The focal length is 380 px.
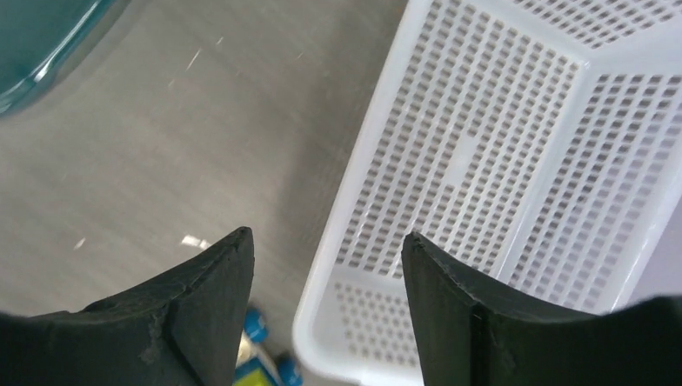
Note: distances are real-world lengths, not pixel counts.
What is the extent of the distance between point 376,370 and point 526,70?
11.66 inches

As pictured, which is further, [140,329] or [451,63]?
[451,63]

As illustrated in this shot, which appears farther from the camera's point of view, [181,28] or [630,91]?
[630,91]

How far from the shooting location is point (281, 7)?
0.29 meters

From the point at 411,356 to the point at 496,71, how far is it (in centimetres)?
26.2

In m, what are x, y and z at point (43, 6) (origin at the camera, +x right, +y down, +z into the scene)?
(-0.206, -0.129, 0.255)

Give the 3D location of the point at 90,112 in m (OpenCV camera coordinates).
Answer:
(-0.187, -0.060, 0.276)

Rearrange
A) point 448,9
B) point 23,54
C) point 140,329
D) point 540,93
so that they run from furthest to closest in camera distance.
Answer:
point 540,93 > point 448,9 > point 23,54 > point 140,329

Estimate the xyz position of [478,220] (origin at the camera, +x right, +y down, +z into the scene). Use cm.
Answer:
(13.8, 2.8, 38.1)

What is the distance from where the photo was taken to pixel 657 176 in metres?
0.30

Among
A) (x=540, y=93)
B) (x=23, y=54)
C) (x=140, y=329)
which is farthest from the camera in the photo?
(x=540, y=93)

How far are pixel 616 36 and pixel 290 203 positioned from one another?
0.32 metres

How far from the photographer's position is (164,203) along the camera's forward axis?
303 mm

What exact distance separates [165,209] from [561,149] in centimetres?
37.1

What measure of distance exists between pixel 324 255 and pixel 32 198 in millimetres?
229

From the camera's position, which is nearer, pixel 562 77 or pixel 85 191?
pixel 85 191

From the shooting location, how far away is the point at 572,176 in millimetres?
358

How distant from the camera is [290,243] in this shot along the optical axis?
0.34 m

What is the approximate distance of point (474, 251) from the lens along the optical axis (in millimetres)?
381

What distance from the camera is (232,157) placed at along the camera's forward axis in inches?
12.17

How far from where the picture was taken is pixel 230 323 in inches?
4.55

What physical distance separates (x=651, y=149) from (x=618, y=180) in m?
0.03

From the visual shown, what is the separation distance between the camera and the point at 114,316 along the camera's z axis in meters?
0.06
